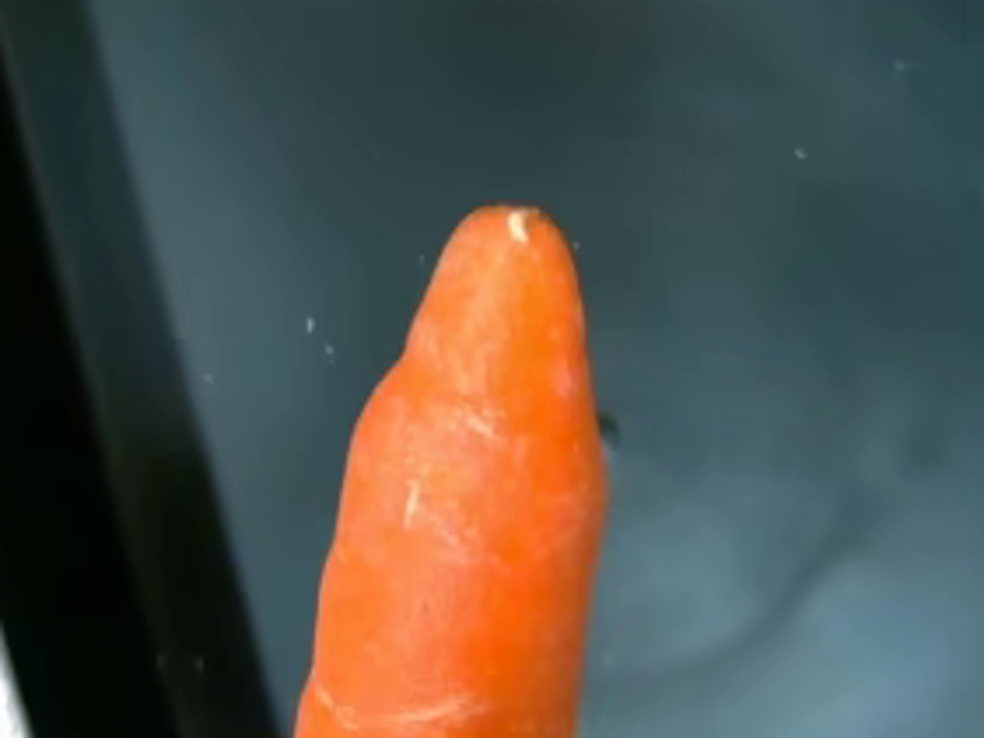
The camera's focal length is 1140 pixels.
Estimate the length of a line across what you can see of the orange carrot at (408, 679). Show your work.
Actual span ~ 2.0 cm
Opposite edges: (312, 670), (577, 696)
Apparent span = sqrt((577 - 312)**2 + (696 - 670)**2) = 266 px
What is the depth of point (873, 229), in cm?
19.0
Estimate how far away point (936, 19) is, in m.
0.18
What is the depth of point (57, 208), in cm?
19.8
